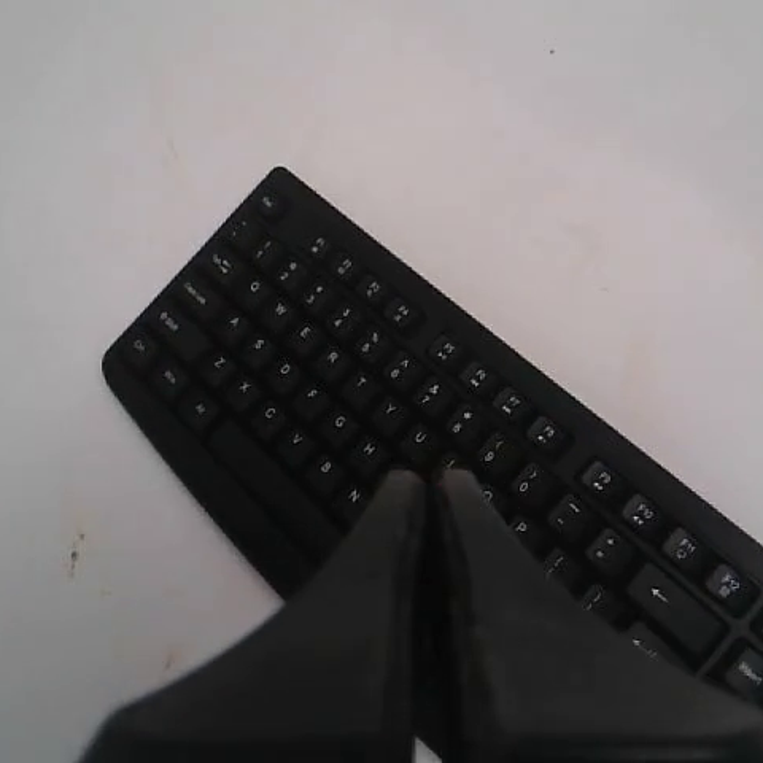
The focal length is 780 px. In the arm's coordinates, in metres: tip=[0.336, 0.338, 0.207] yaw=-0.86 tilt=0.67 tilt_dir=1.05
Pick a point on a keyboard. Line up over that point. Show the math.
Keyboard: pixel (298, 366)
Spot straight below the gripper: (541, 567)
Error right in the picture ~ -0.106 m
Error up in the picture ~ 0.086 m
Picture right, in the arm's axes = (cos(yaw), sin(yaw)) = (cos(-0.86), sin(-0.86)) = (0.652, -0.758)
Picture up, in the arm's axes = (-sin(yaw), cos(yaw)) = (0.758, 0.652)
Move = error right * picture right + error up * picture up = -0.106 * (0.652, -0.758) + 0.086 * (0.758, 0.652) = (-0.004, 0.136) m
Target = tip + move = (0.336, 0.338) + (-0.004, 0.136) = (0.332, 0.474) m
Length of the move = sqrt((-0.004)**2 + 0.136**2) = 0.136 m
Already lined up (within 0.02 m)? 0.136 >= 0.02, so no
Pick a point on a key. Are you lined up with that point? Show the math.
Key: pixel (690, 623)
Spot straight below the gripper: (541, 567)
Error right in the picture ~ 0.055 m
Error up in the picture ~ -0.018 m
Picture right, in the arm's axes = (cos(yaw), sin(yaw)) = (cos(-0.86), sin(-0.86)) = (0.652, -0.758)
Picture up, in the arm's axes = (-sin(yaw), cos(yaw)) = (0.758, 0.652)
Move = error right * picture right + error up * picture up = 0.055 * (0.652, -0.758) + (-0.018) * (0.758, 0.652) = (0.022, -0.053) m
Target = tip + move = (0.336, 0.338) + (0.022, -0.053) = (0.358, 0.285) m
Length of the move = sqrt(0.022**2 + (-0.053)**2) = 0.057 m
Lined up (within 0.02 m)? 0.057 >= 0.02, so no
